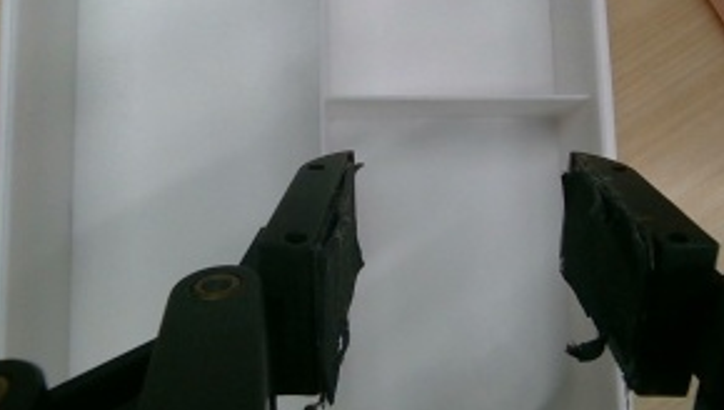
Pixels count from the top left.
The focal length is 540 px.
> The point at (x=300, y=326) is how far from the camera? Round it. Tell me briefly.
The point at (x=300, y=326) lies at roughly 8 centimetres from the camera.
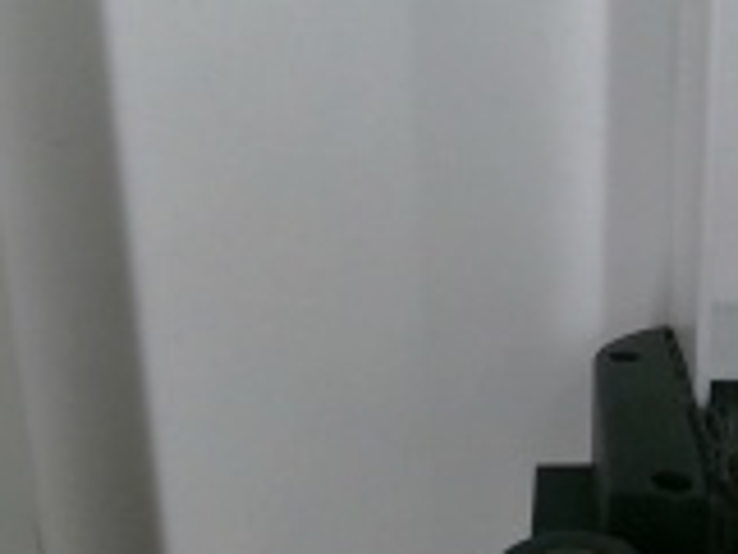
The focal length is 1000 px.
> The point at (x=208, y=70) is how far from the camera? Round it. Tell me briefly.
The point at (x=208, y=70) lies at roughly 18 centimetres from the camera.
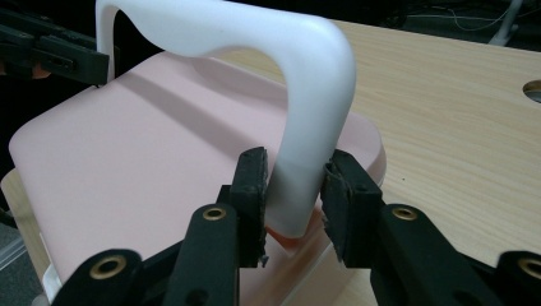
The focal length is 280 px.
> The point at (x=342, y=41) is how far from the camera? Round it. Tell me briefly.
The point at (x=342, y=41) lies at roughly 8 centimetres from the camera.
